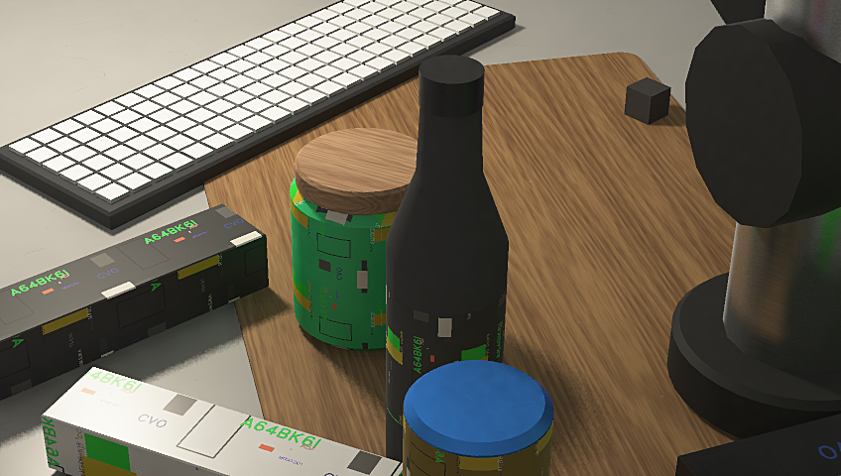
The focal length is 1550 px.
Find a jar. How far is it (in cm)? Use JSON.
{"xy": [346, 231], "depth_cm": 86.0}
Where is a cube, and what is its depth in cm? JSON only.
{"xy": [647, 100], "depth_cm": 114.6}
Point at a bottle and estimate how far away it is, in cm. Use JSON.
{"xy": [443, 244], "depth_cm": 72.6}
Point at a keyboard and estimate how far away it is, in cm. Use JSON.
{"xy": [240, 103], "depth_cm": 114.6}
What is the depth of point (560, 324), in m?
0.94
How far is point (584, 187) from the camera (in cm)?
107.5
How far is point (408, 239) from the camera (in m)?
0.73
